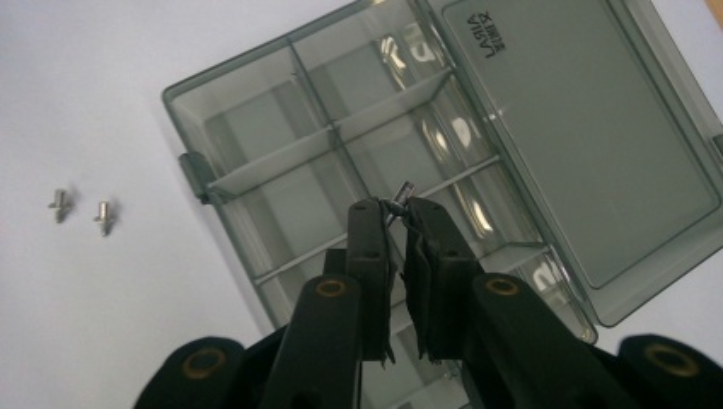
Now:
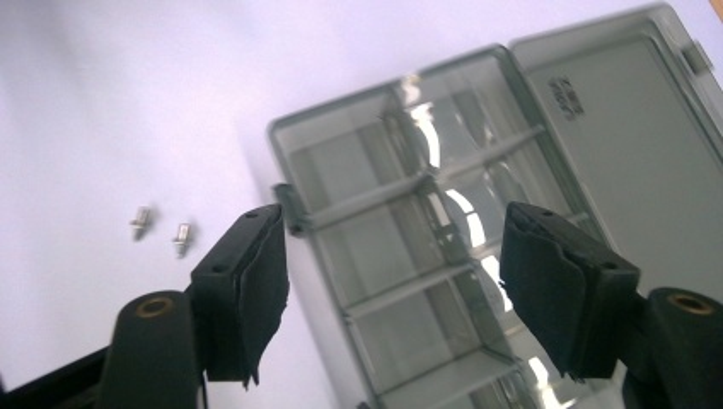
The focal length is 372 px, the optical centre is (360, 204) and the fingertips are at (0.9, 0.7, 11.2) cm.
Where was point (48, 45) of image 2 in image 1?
out of view
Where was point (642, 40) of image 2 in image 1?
out of view
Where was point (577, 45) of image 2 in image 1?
out of view
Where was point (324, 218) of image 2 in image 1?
[234, 183]
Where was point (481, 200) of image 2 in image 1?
[406, 147]
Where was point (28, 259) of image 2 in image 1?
out of view
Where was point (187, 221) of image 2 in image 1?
[106, 199]
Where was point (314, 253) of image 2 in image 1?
[222, 221]
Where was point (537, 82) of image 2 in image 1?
[454, 19]
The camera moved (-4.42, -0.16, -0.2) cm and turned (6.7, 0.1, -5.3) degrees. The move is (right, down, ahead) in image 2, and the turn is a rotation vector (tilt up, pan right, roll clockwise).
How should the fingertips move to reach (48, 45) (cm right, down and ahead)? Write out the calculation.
In image 1: out of view, so can't triangulate
Estimated depth ≈ 21.9 cm
Right of the camera ≈ -18.6 cm
Down from the camera ≈ -9.5 cm
Offset = (right, down, depth) - fingertips = (-18.6, -9.5, 21.9) - (0.9, 0.7, 11.2) = (-19.5, -10.2, 10.7) cm
Is that point where the fingertips would close? no
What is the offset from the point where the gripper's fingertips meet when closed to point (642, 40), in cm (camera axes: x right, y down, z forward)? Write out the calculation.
In image 1: out of view, so can't triangulate
Estimated depth ≈ 23.7 cm
Right of the camera ≈ 18.1 cm
Down from the camera ≈ -10.6 cm
Offset = (right, down, depth) - fingertips = (18.1, -10.6, 23.7) - (0.9, 0.7, 11.2) = (17.2, -11.3, 12.5) cm
Is that point where the fingertips would close? no
